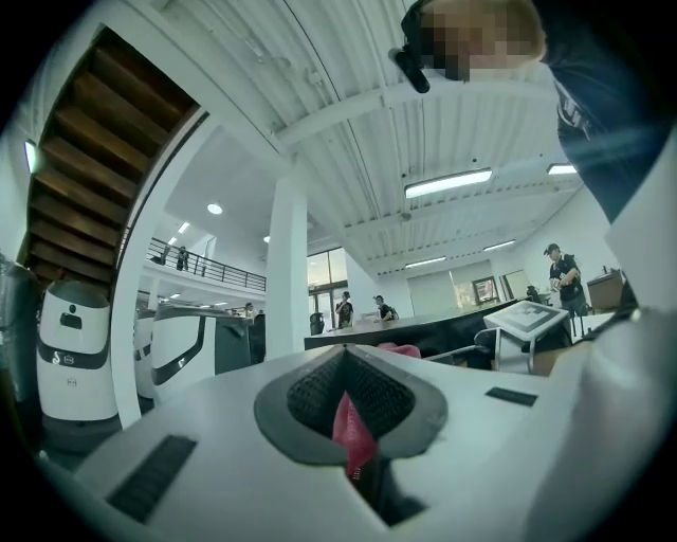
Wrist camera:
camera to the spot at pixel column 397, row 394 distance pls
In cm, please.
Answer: 6.5 cm.
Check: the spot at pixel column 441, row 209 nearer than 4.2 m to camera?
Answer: Yes.
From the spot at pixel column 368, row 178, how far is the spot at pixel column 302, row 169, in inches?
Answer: 34.4 in.
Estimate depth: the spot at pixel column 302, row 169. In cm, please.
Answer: 155.1 cm.
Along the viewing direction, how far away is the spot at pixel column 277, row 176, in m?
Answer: 1.436 m.
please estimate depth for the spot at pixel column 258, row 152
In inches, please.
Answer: 45.4 in.
